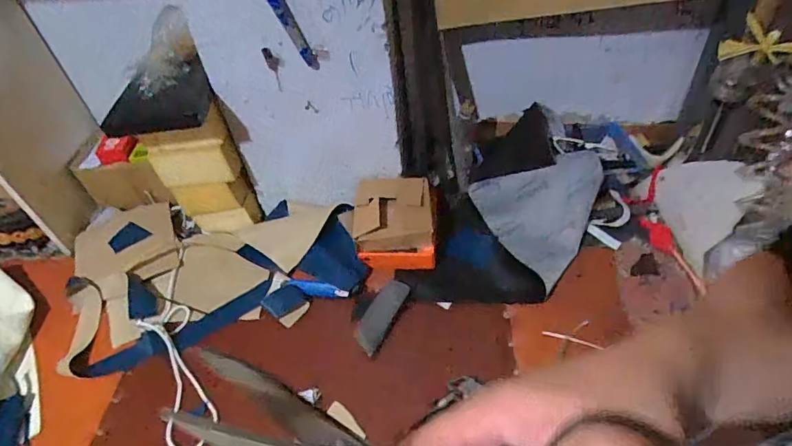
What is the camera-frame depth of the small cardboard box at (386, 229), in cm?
93.8
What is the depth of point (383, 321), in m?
0.834
